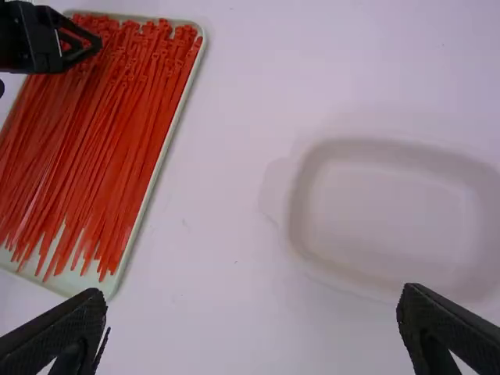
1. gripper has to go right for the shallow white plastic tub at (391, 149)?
Yes
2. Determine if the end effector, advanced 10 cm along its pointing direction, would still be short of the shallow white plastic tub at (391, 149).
Yes
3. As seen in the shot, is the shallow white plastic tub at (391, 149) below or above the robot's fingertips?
Above
